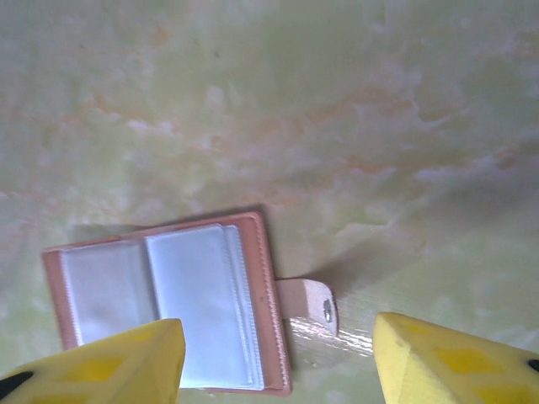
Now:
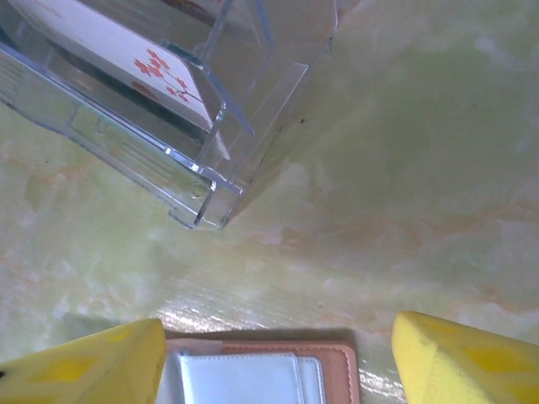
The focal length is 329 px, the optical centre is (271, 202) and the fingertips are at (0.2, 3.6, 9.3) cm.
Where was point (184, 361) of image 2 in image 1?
[150, 241]
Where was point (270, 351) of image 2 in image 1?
[205, 224]
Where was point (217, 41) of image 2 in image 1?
out of view
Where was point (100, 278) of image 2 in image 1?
[95, 195]
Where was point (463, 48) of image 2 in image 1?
out of view
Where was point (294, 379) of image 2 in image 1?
[221, 243]
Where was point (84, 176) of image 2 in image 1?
[79, 121]
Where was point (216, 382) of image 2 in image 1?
[171, 253]
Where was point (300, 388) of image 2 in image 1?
[226, 249]
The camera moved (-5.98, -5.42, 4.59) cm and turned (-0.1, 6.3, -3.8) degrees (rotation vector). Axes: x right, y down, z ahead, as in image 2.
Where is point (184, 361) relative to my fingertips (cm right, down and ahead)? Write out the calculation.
Same point in image 1: (150, 241)
Lens distortion: small
With the camera's turn undone = (150, 241) rotated by (0.1, -6.3, 3.8) degrees = (105, 233)
Shift in y = 233 - 361 = -128 px
Pixels from centre = 233 - 202 = 31 px
Depth = (focal length * move down - pixels from centre * move ahead) / shift = (329 * (-5.42) - 31 * 4.59) / (-128) = (-1783.18 - 142.29) / (-128) = -1925.47 / (-128) = 15.0 cm
Right of the camera = (x - centre x) * depth / focal length = (184 - 271) * 15.0 / 329 = -4.0 cm
Down from the camera = (y - centre y) * depth / focal length = (361 - 202) * 15.0 / 329 = 7.2 cm
From the fingertips = (right, down, depth) - fingertips = (-4.0, 7.2, 15.0) - (0.2, 3.6, 9.3) = (-4.2, 3.6, 5.7) cm
Is that point where the fingertips would close? no
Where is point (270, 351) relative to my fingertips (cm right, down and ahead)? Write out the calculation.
Same point in image 1: (205, 224)
Lens distortion: small
With the camera's turn undone = (205, 224) rotated by (0.1, -6.3, 3.8) degrees = (165, 218)
Shift in y = 218 - 351 = -133 px
Pixels from centre = 218 - 202 = 16 px
Depth = (focal length * move down - pixels from centre * move ahead) / shift = (329 * (-5.42) - 16 * 4.59) / (-133) = (-1783.18 - 73.44) / (-133) = -1856.62 / (-133) = 14.0 cm
Right of the camera = (x - centre x) * depth / focal length = (270 - 271) * 14.0 / 329 = 0.0 cm
Down from the camera = (y - centre y) * depth / focal length = (351 - 202) * 14.0 / 329 = 6.3 cm
From the fingertips = (right, down, depth) - fingertips = (0.0, 6.3, 14.0) - (0.2, 3.6, 9.3) = (-0.2, 2.7, 4.7) cm
Is that point where the fingertips would close? no
